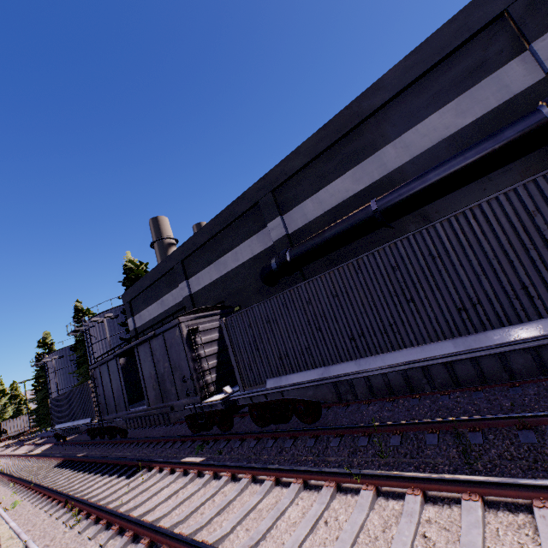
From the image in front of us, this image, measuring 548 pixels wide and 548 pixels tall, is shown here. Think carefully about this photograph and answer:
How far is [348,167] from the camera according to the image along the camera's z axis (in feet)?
38.8

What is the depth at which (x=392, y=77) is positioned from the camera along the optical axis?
34.1 feet

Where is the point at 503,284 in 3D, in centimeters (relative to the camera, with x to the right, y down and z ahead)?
(432, 20, 515)

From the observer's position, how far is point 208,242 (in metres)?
17.8

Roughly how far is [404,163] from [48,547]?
15705 millimetres

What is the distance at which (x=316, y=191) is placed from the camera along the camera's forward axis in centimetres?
1284

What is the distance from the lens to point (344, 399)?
714cm

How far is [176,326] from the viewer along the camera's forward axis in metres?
11.3

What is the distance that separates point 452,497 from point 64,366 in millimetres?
54821

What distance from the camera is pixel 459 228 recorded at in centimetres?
555

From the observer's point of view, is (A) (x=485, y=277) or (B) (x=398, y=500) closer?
(B) (x=398, y=500)

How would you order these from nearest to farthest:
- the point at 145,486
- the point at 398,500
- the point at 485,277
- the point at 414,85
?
1. the point at 398,500
2. the point at 485,277
3. the point at 145,486
4. the point at 414,85

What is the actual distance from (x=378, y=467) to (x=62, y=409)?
1105 inches

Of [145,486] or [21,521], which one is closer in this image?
[145,486]

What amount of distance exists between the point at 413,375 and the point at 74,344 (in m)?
47.4

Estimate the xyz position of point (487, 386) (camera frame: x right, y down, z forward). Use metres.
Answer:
(5.39, 2.84, 6.92)

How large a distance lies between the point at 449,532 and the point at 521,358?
323cm

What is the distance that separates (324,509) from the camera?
15.1ft

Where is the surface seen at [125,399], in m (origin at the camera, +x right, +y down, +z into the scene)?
(-7.91, 6.68, 14.59)

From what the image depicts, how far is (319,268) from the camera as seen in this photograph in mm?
12883

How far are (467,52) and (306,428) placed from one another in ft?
43.1

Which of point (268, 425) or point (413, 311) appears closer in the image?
point (413, 311)

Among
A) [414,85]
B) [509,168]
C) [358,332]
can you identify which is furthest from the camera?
[414,85]
